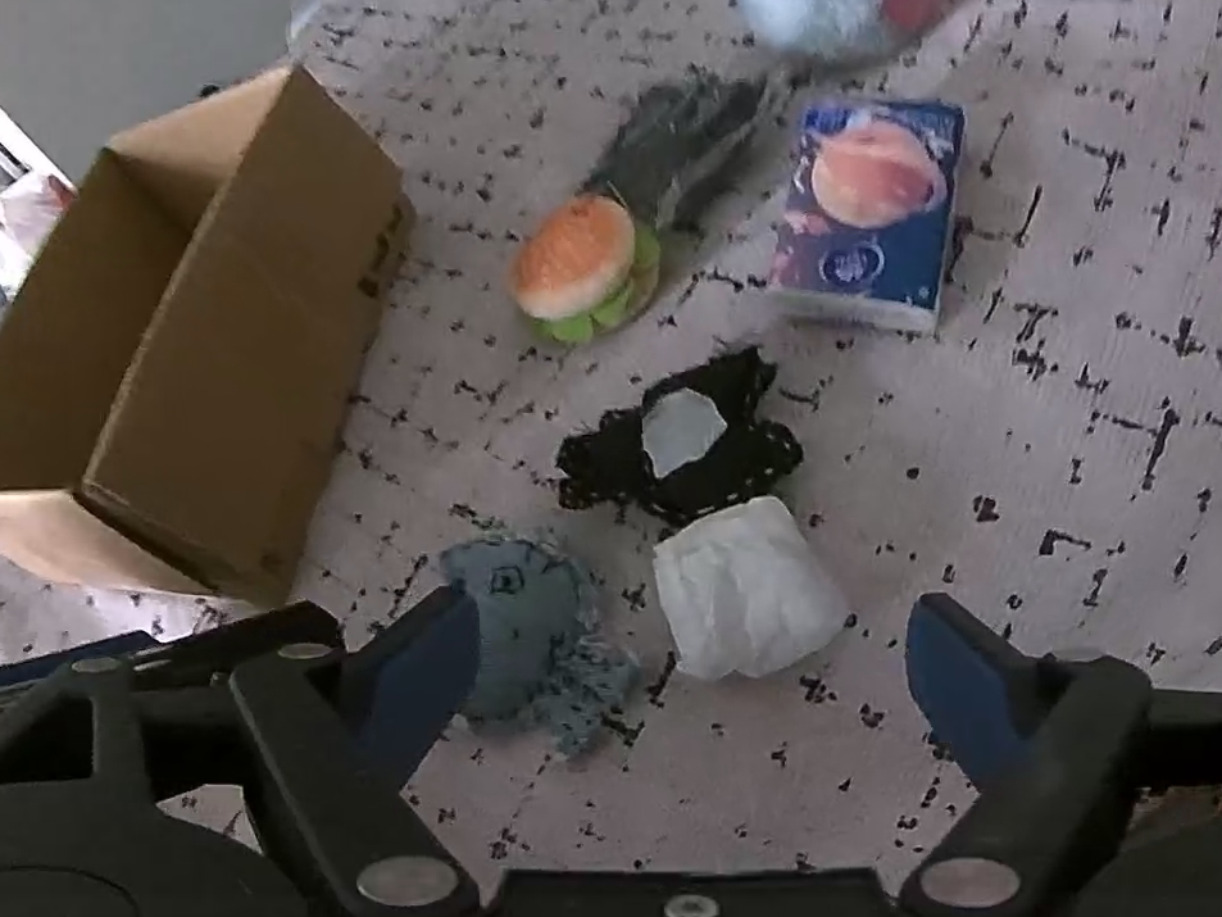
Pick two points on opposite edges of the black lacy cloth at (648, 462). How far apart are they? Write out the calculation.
Physical span ≈ 6.3 cm
Endpoints: (559, 499), (757, 419)
Span in pixels = √((757 − 559)² + (499 − 419)²) = 214 px
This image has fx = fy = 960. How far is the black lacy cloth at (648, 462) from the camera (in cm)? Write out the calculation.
Distance from the camera = focal length × physical span ÷ span in pixels = 960 × 6.3 ÷ 214 = 28.3 cm
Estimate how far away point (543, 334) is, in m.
0.343
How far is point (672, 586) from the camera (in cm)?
23.6
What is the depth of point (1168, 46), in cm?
29.6
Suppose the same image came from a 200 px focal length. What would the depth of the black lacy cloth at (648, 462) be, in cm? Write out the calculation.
Distance from the camera = focal length × physical span ÷ span in pixels = 200 × 6.3 ÷ 214 = 5.9 cm
